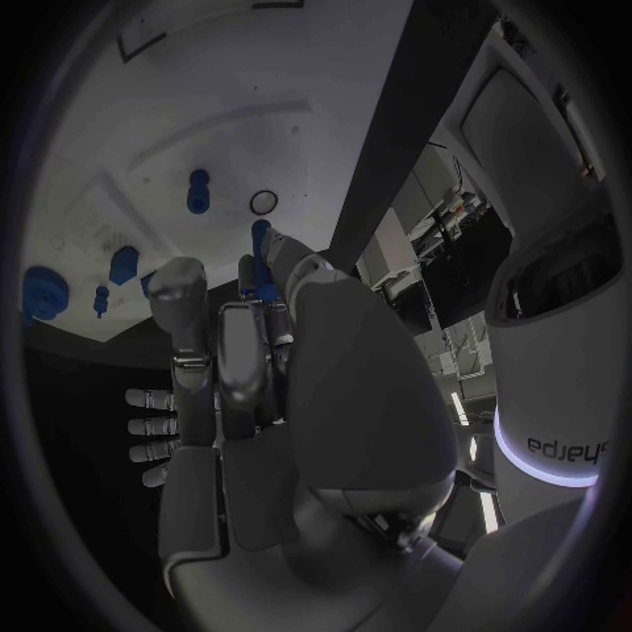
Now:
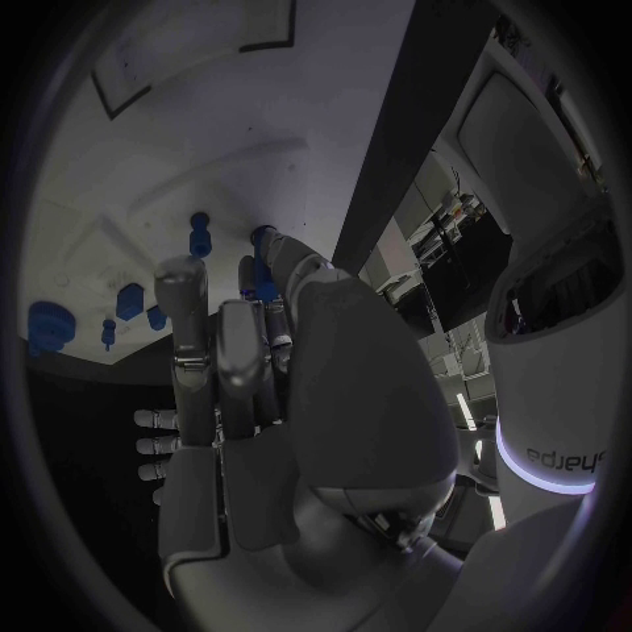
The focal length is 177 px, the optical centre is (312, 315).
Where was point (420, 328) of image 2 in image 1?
[417, 324]
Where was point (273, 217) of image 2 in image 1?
[274, 182]
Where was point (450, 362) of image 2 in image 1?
[446, 361]
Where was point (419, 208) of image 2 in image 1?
[420, 203]
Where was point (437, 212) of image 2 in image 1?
[438, 208]
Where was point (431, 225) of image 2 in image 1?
[431, 221]
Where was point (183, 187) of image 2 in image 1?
[185, 142]
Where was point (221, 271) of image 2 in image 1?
[219, 240]
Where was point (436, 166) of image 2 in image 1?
[438, 162]
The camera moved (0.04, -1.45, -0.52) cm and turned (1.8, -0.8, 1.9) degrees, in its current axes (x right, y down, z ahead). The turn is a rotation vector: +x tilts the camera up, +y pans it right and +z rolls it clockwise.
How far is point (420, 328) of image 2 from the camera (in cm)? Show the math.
In image 1: (417, 324)
Lens distortion: too large to triangulate
Depth by eye ≈ 143.6 cm
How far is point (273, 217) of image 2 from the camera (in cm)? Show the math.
In image 1: (274, 182)
Lens distortion: too large to triangulate
Depth by eye ≈ 12.2 cm
